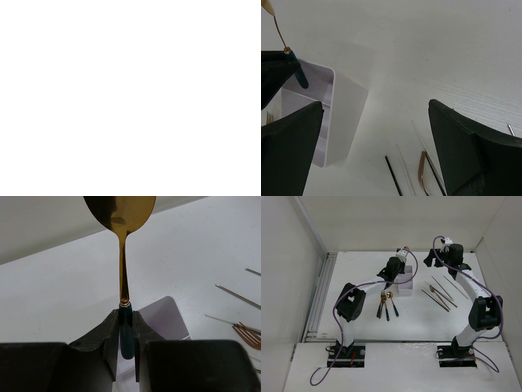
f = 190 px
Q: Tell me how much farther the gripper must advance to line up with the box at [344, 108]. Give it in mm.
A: About 80 mm.
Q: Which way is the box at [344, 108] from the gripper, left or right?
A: Left.
